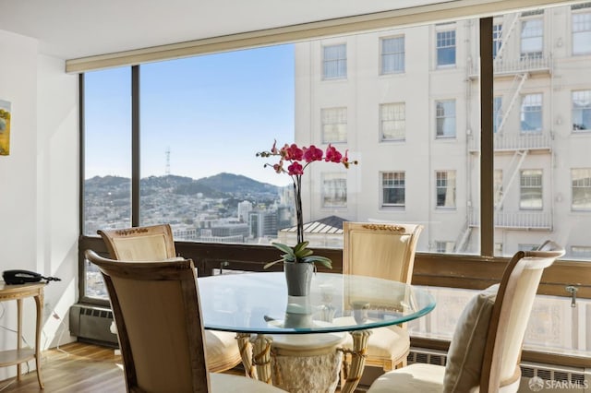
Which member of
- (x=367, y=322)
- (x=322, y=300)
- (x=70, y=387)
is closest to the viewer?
(x=367, y=322)

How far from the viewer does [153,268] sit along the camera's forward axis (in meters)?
1.54

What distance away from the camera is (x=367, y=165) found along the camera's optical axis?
141 inches

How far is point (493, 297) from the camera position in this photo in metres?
1.61

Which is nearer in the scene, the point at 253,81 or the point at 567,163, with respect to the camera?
the point at 567,163

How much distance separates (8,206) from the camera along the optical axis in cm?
380

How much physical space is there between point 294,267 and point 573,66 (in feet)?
6.75

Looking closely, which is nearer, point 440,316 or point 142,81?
point 440,316

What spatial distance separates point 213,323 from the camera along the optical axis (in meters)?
1.96

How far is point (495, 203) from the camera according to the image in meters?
3.21

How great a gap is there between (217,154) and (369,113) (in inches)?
52.9

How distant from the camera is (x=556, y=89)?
119 inches

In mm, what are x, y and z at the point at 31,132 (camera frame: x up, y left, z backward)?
(496, 2037, -3963)

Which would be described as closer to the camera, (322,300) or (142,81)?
(322,300)

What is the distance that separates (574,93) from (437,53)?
86cm

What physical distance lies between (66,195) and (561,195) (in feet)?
13.1

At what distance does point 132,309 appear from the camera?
5.57ft

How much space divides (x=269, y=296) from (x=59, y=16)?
2.47 m

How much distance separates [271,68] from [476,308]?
2775mm

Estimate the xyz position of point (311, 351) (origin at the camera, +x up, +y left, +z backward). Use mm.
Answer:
(-687, -71, -2266)

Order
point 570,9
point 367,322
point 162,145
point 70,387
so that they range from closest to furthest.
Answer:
point 367,322, point 570,9, point 70,387, point 162,145

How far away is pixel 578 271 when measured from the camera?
9.59 feet

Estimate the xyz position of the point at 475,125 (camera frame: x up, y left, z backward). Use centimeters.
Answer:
(45, -114, -326)
